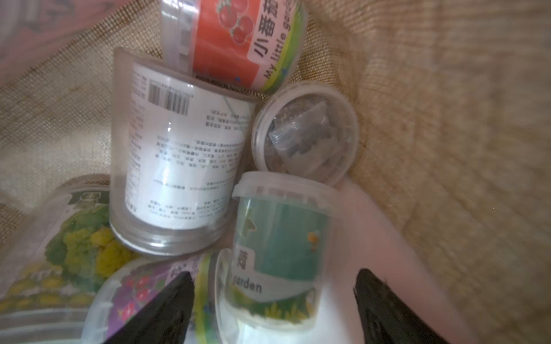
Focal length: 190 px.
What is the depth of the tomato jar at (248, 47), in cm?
10.2
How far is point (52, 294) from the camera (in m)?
0.100
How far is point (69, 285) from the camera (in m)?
0.106
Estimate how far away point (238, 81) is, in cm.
11.4
